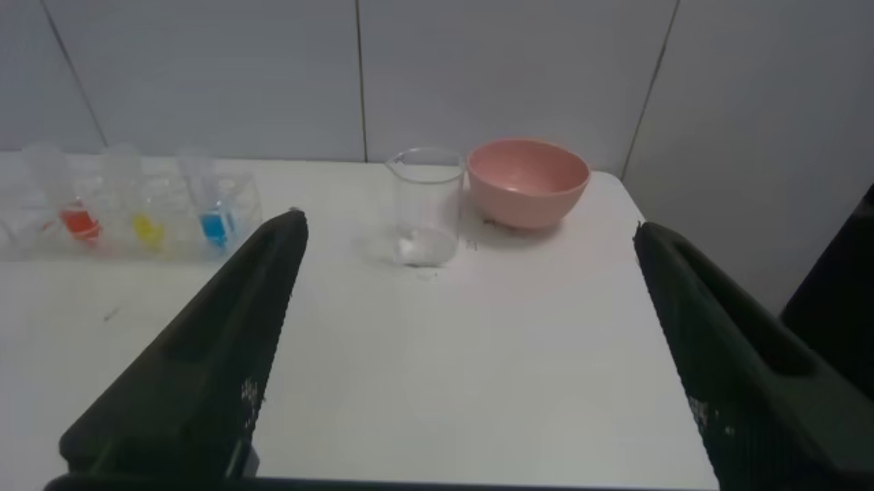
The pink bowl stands 74 millimeters high.
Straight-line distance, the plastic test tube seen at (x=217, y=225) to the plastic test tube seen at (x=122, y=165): 104 millimeters.
